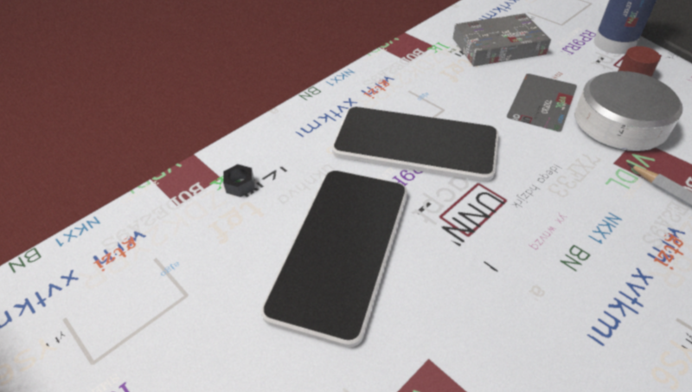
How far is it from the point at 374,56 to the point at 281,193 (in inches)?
9.27

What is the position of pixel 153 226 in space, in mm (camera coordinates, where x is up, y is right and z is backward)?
(-26, -163, -412)

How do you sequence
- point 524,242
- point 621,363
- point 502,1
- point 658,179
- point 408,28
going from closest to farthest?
point 621,363
point 524,242
point 658,179
point 502,1
point 408,28

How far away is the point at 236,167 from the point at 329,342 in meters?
0.184

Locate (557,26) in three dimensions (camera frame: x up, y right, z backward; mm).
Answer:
(210, 262, -612)

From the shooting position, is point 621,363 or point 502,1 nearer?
point 621,363

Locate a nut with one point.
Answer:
(237, 175)

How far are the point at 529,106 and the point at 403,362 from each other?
0.310 m

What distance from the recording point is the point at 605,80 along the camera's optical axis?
47.5cm

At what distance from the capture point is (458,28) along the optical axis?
1.897 feet

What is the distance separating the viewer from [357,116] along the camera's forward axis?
491mm

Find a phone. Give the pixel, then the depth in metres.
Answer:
(418, 143), 0.461 metres

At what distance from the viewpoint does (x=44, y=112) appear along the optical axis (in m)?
1.550

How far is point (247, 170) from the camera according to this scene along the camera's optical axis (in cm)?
43.5

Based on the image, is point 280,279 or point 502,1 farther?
point 502,1

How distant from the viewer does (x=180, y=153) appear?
55.10 inches

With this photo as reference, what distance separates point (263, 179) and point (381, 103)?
0.157 m

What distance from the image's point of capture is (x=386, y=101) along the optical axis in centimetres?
51.9

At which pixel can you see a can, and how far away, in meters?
(628, 110), 0.444 meters

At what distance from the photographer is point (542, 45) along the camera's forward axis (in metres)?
0.558
